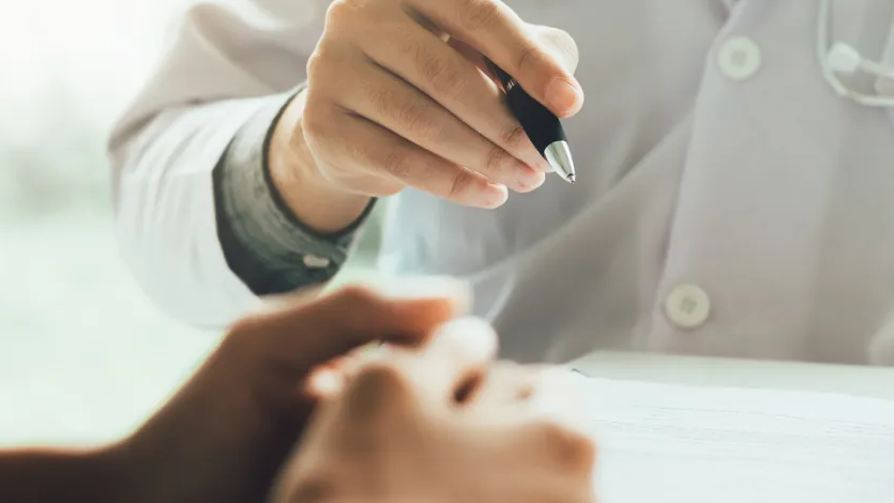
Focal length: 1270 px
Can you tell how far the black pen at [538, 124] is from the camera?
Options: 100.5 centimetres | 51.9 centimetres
51.9 centimetres
